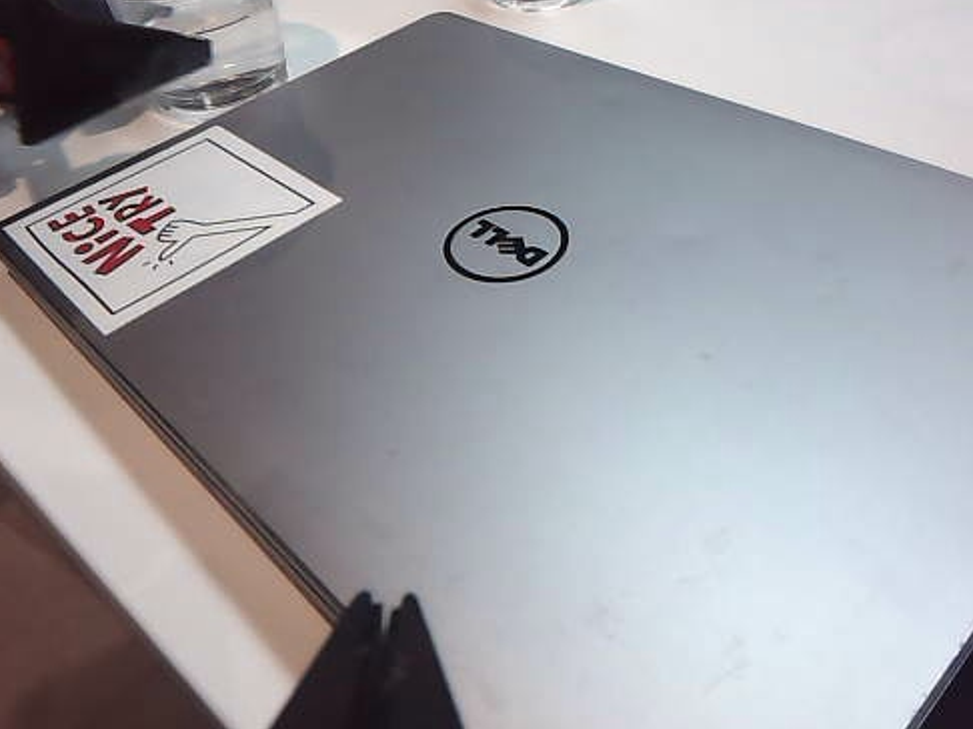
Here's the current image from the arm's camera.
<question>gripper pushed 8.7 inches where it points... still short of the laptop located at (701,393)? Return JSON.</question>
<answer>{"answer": false}</answer>
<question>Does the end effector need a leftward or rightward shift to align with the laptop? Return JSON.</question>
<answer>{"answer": "right"}</answer>
